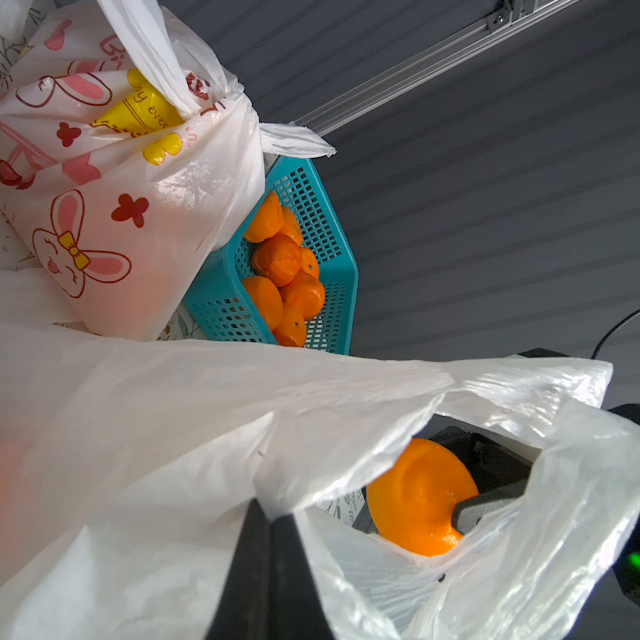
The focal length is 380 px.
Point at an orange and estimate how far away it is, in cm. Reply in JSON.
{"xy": [272, 305], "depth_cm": 49.2}
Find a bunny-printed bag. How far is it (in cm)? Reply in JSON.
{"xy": [126, 171], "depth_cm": 26.0}
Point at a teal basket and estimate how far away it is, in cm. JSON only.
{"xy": [219, 305], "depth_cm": 38.8}
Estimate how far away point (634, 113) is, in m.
0.557
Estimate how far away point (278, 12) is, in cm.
51.0
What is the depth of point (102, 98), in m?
0.272
